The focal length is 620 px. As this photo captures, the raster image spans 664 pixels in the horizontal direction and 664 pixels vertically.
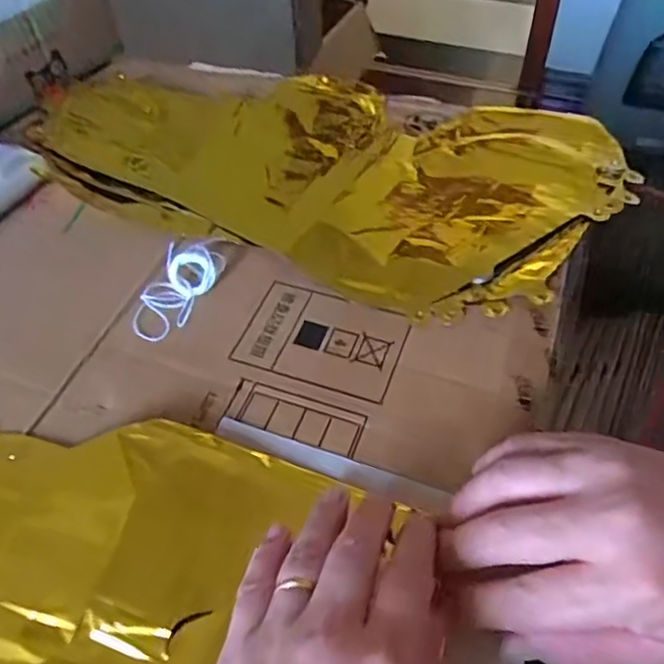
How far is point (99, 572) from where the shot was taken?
25.8 cm

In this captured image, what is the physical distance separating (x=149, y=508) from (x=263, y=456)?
5.7cm

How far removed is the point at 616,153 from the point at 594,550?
0.342 m

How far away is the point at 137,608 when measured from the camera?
25.0 centimetres

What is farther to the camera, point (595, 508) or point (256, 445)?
point (256, 445)

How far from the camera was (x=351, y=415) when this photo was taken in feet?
1.050

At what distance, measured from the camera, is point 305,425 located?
316 millimetres

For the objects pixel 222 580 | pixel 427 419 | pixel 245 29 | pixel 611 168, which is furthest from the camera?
pixel 245 29

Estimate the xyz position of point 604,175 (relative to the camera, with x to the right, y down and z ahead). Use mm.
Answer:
(194, -111, 439)

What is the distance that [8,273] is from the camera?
395 mm

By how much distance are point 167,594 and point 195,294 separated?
0.174 metres

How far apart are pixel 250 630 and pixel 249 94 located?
43.4 centimetres

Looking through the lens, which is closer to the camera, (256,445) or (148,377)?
(256,445)

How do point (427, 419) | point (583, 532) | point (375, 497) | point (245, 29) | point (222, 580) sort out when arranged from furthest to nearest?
point (245, 29), point (427, 419), point (375, 497), point (222, 580), point (583, 532)

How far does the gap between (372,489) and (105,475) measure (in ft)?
0.408

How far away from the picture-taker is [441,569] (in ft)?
0.862

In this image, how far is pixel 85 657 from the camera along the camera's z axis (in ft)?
0.781

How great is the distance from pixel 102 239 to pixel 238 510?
21.9 cm

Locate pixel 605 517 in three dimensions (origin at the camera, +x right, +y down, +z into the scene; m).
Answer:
(0.097, 0.066, 0.219)

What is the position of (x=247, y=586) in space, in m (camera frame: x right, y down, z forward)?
(-0.033, 0.100, 0.241)

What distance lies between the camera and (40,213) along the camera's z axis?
42.0cm

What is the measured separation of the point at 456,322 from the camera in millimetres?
358

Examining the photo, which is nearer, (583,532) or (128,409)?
(583,532)
